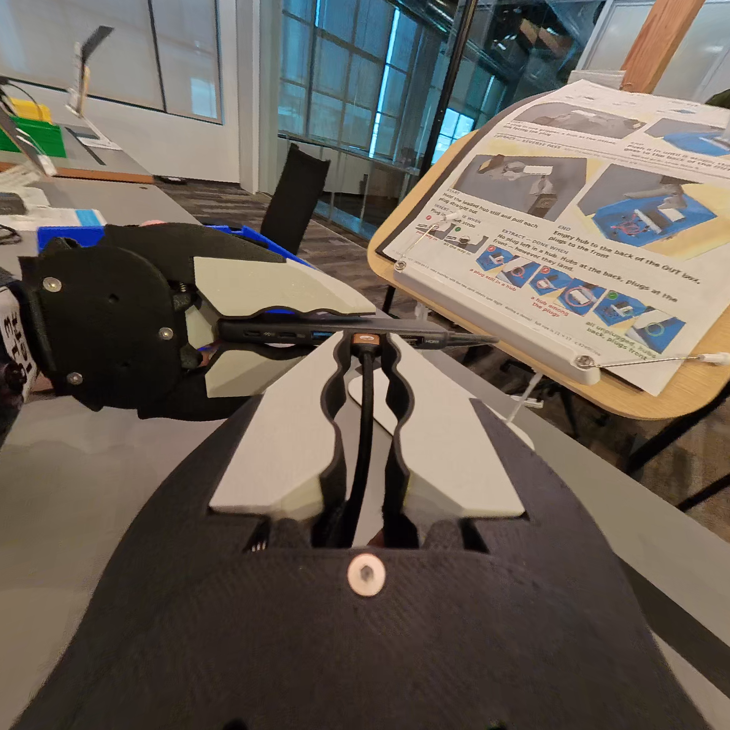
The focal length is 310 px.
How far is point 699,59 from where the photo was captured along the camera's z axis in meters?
2.352

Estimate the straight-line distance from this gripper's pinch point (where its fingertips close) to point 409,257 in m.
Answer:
0.223

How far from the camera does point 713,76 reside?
2.315 meters

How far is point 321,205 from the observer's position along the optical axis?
16.227 feet

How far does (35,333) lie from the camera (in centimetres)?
12.6

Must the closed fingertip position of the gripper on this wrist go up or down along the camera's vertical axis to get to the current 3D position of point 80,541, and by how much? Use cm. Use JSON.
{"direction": "down", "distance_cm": 14.5}

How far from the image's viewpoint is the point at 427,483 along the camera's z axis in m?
0.069

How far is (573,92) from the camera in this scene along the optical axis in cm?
40.7

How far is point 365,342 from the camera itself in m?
0.143

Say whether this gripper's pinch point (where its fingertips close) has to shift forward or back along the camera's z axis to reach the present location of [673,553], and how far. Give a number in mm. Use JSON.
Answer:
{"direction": "forward", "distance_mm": 171}

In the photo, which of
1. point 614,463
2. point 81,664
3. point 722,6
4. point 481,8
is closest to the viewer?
point 81,664

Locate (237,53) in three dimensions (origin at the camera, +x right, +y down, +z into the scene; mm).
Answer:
(-1663, -4054, 3980)

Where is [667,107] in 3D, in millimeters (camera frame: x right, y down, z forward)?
(364, -310, 368)

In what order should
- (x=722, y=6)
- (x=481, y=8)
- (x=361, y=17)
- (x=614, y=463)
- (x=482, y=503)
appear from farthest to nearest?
(x=361, y=17) > (x=481, y=8) > (x=722, y=6) > (x=614, y=463) > (x=482, y=503)

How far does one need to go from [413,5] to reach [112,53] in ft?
13.144

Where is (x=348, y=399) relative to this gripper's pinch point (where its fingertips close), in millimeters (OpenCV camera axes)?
(-22, 61, 254)

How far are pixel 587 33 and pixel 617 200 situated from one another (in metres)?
4.758

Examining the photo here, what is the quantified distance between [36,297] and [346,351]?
0.417 feet

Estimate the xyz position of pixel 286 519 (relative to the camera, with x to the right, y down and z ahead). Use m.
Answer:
(-0.016, 0.031, 0.061)

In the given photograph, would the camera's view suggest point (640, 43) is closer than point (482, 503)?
No

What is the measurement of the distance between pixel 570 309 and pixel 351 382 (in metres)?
0.265

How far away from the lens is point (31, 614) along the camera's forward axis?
19.1 cm

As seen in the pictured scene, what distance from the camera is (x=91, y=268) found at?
12.6cm

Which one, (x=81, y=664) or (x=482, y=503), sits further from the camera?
(x=482, y=503)

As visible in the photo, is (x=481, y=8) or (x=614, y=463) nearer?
(x=614, y=463)

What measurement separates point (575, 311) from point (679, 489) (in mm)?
2049

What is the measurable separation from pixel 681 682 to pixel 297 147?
1.627 m
